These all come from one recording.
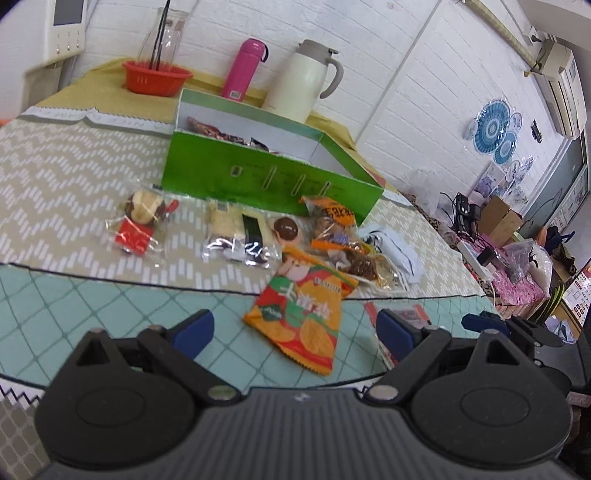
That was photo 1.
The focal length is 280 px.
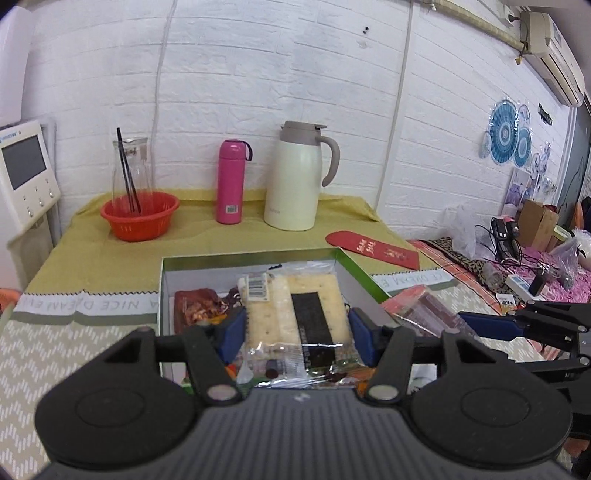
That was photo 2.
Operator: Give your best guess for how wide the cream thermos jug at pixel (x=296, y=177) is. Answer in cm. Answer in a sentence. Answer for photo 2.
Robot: The width across the cream thermos jug at pixel (x=296, y=177) works out to 14.4 centimetres.
